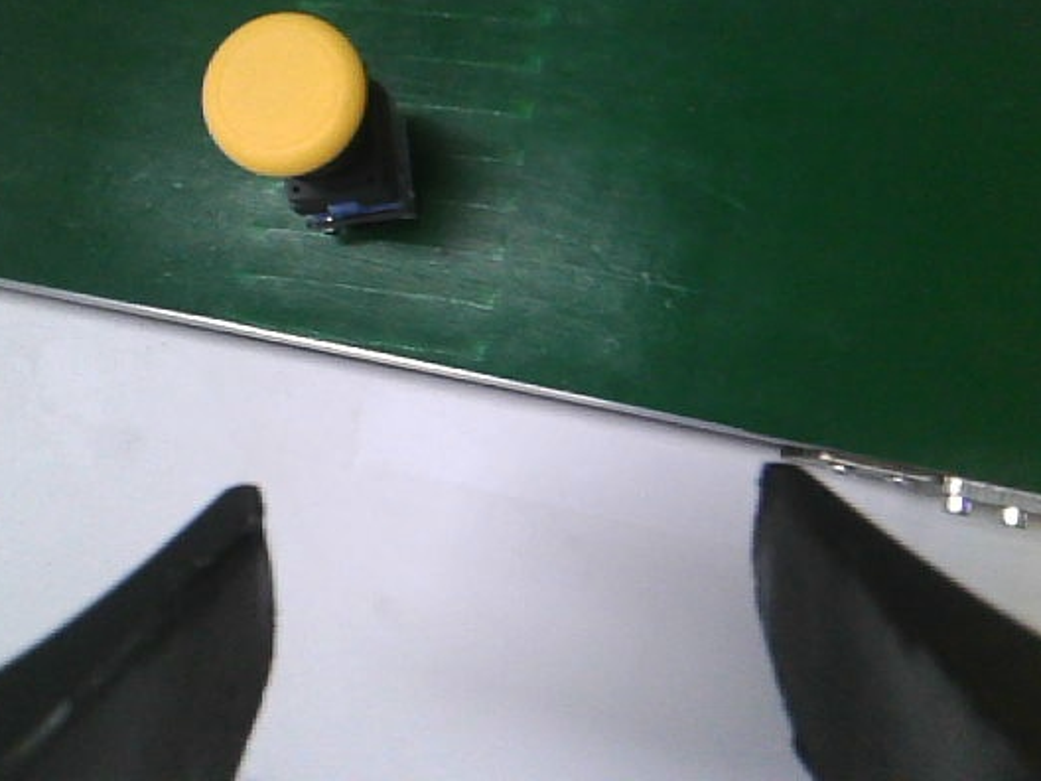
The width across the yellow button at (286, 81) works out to 0.04m.
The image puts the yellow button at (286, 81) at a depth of 0.22m.
